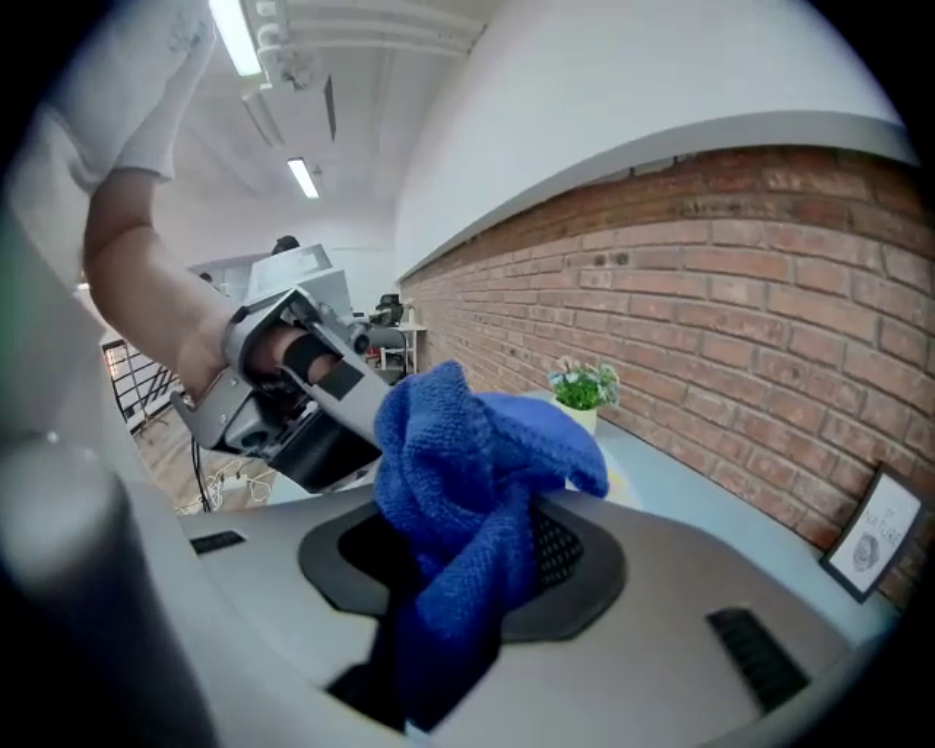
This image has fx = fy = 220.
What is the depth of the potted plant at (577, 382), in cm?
50.0
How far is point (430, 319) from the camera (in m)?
2.24
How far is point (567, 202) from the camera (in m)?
0.58
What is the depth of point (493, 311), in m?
1.10
